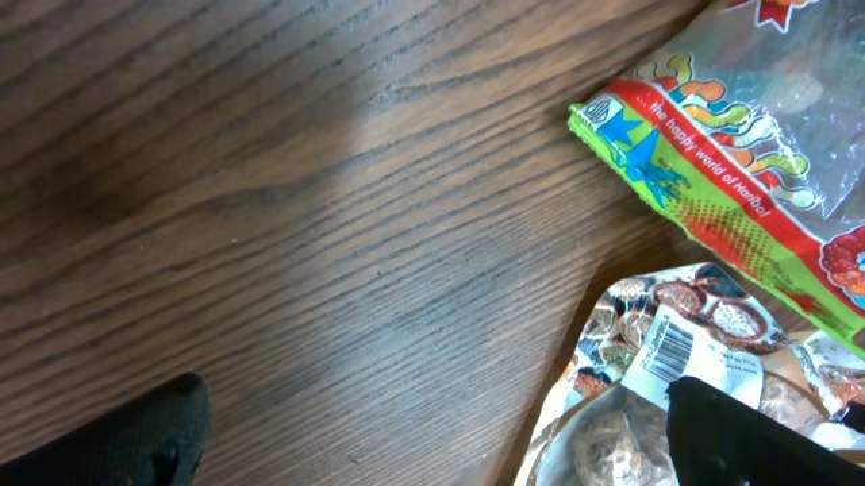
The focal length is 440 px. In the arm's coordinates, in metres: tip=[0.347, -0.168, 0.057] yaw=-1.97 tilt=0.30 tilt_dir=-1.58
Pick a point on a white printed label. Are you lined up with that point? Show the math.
White printed label: at (680, 353)
Going straight down, the gripper lands at: (379, 277)
Offset right in the picture ≈ 0.114 m
Offset up in the picture ≈ -0.034 m
Picture right, in the arm's axes = (cos(yaw), sin(yaw)) = (cos(-1.97), sin(-1.97)) = (-0.389, -0.921)
Picture up, in the arm's axes = (-sin(yaw), cos(yaw)) = (0.921, -0.389)
Move = offset right × picture right + offset up × picture up = 0.114 × (-0.389, -0.921) + (-0.034) × (0.921, -0.389) = (-0.076, -0.092) m
Target = tip + move = (0.347, -0.168) + (-0.076, -0.092) = (0.271, -0.260) m
Distance to move = √((-0.076)² + (-0.092)²) = 0.119 m
Lined up (within 0.02 m)? 0.119 ≥ 0.02, so no
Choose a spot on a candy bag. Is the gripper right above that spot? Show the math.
Candy bag: at (725, 127)
Going straight down, the gripper lands at: (379, 277)
Offset right in the picture ≈ 0.102 m
Offset up in the picture ≈ 0.054 m
Picture right, in the arm's axes = (cos(yaw), sin(yaw)) = (cos(-1.97), sin(-1.97)) = (-0.389, -0.921)
Picture up, in the arm's axes = (-sin(yaw), cos(yaw)) = (0.921, -0.389)
Move = offset right × picture right + offset up × picture up = 0.102 × (-0.389, -0.921) + 0.054 × (0.921, -0.389) = (0.010, -0.115) m
Target = tip + move = (0.347, -0.168) + (0.010, -0.115) = (0.357, -0.283) m
Distance to move = √(0.010² + (-0.115)²) = 0.115 m
Lined up (within 0.02 m)? 0.115 ≥ 0.02, so no
